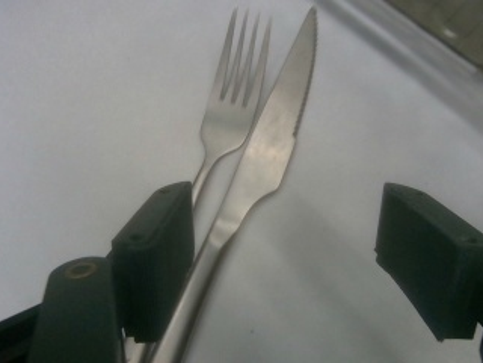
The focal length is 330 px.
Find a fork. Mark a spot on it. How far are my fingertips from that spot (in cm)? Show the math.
Where the fingertips would meet: pixel (282, 201), depth: about 11.2 cm
Fork: pixel (236, 94), depth: about 16.1 cm
Forward = object depth - fingertip depth = 16.1 - 11.2 = 4.9 cm
Right of the fingertips: about -1.9 cm
Down from the fingertips: about -4.9 cm
Straight-line distance = sqrt(forward^2 + right^2 + down^2) = sqrt(4.9^2 + (-1.9)^2 + (-4.9)^2) = 7.2 cm
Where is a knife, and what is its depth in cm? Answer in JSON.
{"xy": [261, 167], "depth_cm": 15.1}
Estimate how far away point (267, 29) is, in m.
0.168
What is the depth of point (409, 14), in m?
0.157
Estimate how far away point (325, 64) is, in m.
0.161
